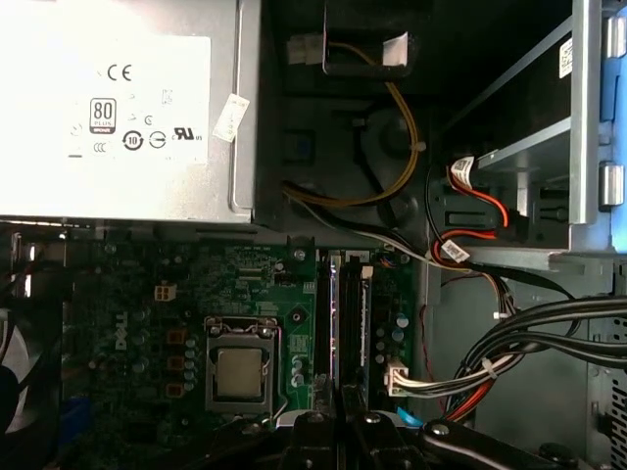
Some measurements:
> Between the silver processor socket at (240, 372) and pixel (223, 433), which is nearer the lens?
pixel (223, 433)
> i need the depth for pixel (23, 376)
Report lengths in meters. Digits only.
0.198
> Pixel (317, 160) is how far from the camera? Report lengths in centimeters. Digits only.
28.0
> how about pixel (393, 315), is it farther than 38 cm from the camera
No
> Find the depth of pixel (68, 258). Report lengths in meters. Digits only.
0.245
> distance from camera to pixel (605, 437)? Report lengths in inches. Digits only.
11.2
